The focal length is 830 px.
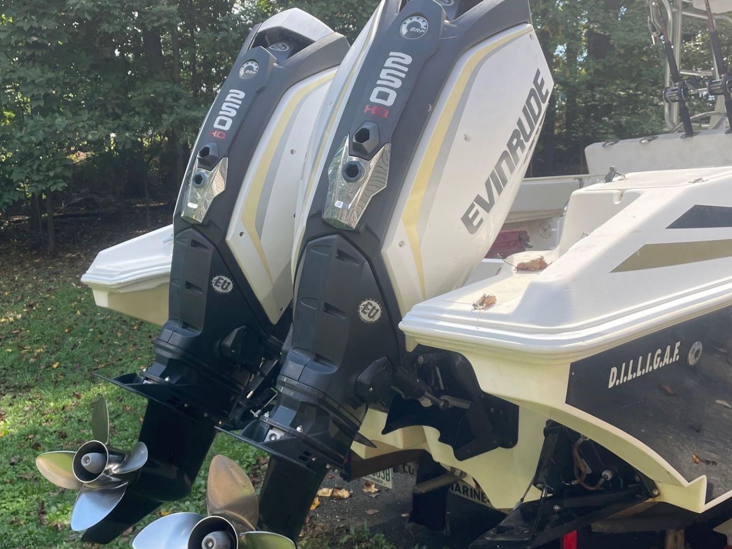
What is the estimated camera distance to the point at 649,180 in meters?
2.64

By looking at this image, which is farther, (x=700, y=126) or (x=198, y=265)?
(x=700, y=126)

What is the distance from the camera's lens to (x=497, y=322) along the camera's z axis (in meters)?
1.99

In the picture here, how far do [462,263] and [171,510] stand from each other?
233 centimetres

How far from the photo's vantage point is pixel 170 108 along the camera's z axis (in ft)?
33.8

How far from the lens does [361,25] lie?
33.2 ft

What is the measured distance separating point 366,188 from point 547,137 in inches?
374

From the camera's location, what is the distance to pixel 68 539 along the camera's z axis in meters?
3.76

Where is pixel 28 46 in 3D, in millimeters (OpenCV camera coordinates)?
(-4041, -2726, 9680)

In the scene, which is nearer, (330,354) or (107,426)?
(330,354)

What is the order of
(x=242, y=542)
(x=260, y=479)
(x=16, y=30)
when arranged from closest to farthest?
(x=242, y=542), (x=260, y=479), (x=16, y=30)

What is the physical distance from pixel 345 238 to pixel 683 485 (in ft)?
3.58

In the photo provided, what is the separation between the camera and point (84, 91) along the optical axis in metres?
10.4

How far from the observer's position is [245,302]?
2842 millimetres

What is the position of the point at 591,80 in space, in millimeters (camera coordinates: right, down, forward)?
(2898, -2503, 10826)

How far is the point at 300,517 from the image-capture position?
2426 millimetres

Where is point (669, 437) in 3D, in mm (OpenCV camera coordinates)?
(777, 417, 2168)

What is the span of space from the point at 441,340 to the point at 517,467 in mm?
648

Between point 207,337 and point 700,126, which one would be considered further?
point 700,126

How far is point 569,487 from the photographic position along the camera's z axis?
91.3 inches

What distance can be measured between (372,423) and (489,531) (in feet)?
1.90

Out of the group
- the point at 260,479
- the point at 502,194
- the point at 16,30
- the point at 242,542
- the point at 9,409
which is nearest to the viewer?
the point at 242,542

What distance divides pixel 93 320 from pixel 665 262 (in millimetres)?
7014
